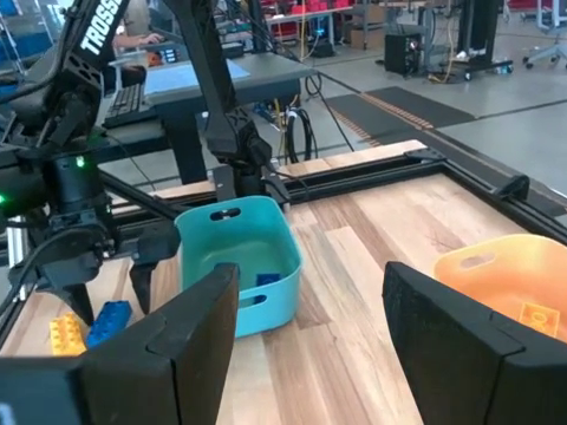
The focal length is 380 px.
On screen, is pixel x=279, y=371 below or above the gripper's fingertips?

Below

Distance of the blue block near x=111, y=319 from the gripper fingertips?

About 39.7 cm

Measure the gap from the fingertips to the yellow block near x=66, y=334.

About 44.8 cm

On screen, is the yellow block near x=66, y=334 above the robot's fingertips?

No

